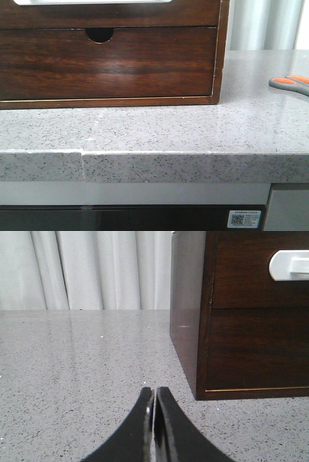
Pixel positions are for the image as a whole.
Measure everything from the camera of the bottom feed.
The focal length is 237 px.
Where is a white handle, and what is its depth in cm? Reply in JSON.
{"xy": [288, 266], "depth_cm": 24.0}
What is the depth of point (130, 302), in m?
0.75
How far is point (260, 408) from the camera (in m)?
0.28
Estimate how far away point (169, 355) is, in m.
0.42
